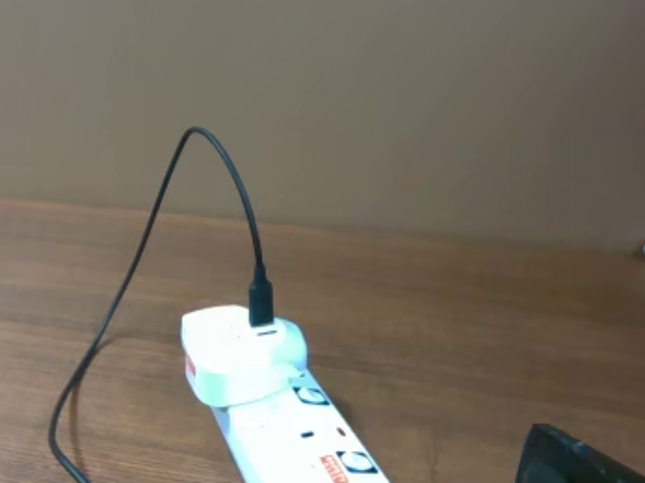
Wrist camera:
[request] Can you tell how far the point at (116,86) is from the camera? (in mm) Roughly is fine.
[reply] 595mm
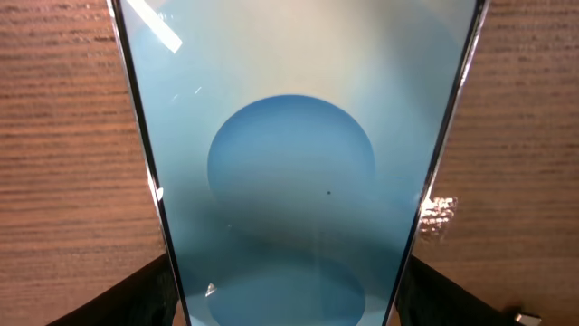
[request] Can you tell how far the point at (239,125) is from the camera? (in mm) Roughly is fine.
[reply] 67mm
